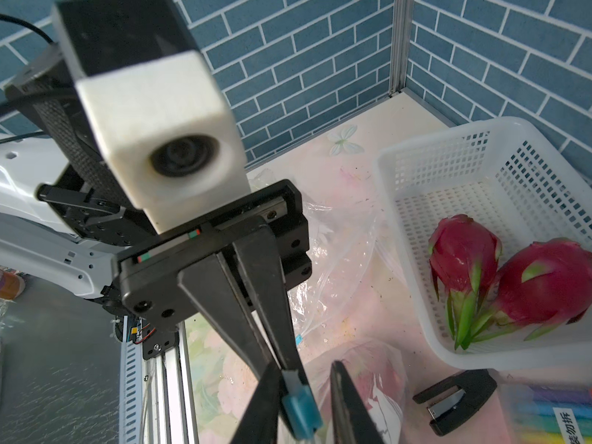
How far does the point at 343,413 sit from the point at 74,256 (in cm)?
42.4

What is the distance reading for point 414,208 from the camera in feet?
1.67

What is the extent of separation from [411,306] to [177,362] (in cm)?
43.9

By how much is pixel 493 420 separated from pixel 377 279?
0.23 m

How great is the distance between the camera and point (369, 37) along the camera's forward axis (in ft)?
2.04

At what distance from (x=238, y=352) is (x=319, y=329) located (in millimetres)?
359

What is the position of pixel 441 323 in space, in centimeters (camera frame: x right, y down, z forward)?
(23.3, 15.2, 39.1)

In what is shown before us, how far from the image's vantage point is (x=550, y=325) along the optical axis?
0.31 m

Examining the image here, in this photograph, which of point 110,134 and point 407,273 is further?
point 407,273

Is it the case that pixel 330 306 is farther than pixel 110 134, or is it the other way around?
pixel 330 306

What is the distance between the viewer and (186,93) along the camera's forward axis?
0.07m

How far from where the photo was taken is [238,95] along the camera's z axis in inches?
23.65

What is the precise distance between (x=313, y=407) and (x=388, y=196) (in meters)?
0.37

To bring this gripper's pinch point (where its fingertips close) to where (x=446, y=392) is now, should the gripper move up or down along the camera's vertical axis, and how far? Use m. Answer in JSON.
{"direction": "down", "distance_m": 0.168}

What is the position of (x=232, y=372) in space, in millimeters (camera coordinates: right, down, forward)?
(-111, 247, 430)

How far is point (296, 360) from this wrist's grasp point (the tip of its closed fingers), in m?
0.008

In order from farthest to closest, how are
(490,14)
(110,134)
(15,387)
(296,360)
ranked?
1. (15,387)
2. (490,14)
3. (296,360)
4. (110,134)

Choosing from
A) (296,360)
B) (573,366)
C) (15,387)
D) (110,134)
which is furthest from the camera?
(15,387)

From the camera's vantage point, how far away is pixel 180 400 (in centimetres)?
42.8

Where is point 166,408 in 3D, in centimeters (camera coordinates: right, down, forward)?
(-22.6, 30.4, 42.6)

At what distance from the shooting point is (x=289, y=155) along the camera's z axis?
0.68 metres

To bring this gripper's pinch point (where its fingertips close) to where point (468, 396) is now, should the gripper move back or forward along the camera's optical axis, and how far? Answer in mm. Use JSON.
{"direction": "forward", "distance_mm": 228}

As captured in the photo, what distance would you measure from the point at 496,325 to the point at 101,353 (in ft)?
2.35

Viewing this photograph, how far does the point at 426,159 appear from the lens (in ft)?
1.54

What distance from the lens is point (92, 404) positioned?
458 millimetres

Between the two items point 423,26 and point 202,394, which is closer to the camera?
point 202,394

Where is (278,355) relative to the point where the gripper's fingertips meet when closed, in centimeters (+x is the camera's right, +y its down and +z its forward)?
(-0.9, -0.3, 0.7)
